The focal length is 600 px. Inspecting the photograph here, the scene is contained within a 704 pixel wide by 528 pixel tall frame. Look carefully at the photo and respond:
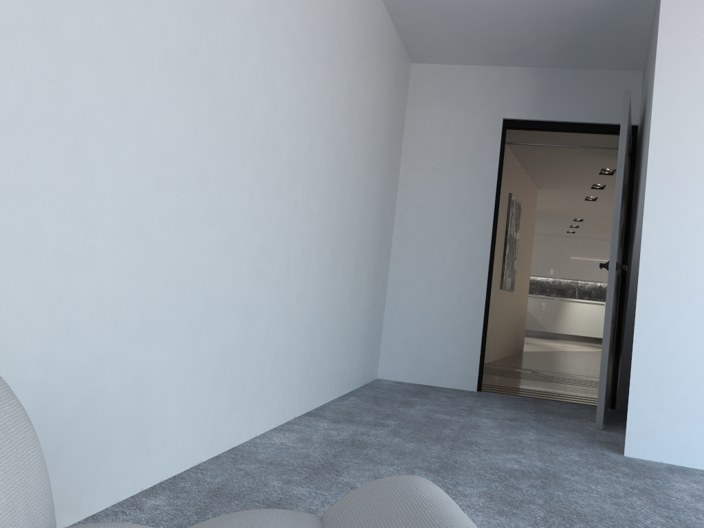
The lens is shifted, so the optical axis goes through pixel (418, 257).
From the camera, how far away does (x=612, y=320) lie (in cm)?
367

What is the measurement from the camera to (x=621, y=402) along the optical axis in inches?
169

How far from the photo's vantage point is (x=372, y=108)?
385 cm

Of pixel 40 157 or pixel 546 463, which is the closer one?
pixel 40 157

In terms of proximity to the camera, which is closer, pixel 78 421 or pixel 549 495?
pixel 78 421

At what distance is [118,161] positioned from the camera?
1.56 metres

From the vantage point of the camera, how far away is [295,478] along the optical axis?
206 cm

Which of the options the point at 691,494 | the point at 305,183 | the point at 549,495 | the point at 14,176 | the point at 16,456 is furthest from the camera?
the point at 305,183

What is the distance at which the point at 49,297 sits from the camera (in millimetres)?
1373

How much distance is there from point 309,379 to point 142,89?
1.86 metres

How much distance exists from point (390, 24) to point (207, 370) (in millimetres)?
2835

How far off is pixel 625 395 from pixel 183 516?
3361 millimetres

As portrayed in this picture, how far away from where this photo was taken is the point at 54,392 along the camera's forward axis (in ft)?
4.65

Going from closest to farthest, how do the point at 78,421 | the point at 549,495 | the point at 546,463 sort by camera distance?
the point at 78,421
the point at 549,495
the point at 546,463

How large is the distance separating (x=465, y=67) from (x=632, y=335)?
238 cm

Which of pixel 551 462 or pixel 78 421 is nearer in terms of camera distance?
pixel 78 421

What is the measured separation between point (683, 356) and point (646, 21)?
2.13 m

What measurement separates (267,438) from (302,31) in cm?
175

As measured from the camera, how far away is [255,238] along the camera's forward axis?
2373 mm

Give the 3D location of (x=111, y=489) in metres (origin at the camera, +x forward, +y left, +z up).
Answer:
(1.65, 0.84, -0.63)

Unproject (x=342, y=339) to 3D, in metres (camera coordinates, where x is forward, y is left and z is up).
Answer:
(3.64, 0.46, -0.49)

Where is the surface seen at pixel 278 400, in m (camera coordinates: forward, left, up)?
(2.75, 0.64, -0.65)

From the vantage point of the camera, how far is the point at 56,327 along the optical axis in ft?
4.60
